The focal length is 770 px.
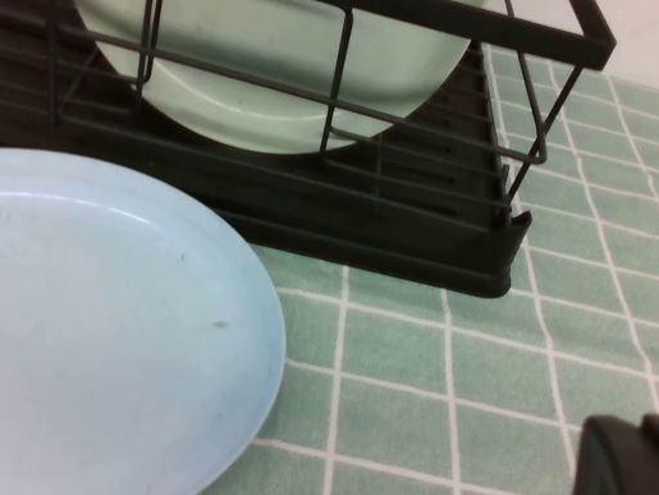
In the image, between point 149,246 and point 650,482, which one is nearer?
point 650,482

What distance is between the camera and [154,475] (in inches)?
10.36

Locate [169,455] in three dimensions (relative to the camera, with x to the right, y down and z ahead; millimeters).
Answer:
(-56, 73, 271)

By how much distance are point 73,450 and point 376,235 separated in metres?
0.166

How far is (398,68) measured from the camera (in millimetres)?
342

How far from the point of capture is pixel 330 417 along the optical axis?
29.9cm

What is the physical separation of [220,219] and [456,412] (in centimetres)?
13.0

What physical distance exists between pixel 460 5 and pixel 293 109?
11.7cm

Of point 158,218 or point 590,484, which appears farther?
point 158,218

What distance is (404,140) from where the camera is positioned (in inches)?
16.77

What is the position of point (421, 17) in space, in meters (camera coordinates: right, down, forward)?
(0.031, -0.079, 0.266)

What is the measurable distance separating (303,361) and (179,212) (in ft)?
0.291

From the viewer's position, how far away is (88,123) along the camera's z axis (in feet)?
1.197

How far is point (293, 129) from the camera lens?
14.36 inches

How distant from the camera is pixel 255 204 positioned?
0.361 m

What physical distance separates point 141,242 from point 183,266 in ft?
0.078

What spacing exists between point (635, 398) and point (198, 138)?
235 millimetres

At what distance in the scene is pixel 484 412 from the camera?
0.320m

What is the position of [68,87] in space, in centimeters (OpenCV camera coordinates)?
(-12.8, -7.9, 38.0)

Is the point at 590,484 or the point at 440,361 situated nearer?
the point at 590,484

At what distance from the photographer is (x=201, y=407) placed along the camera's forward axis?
0.289 metres
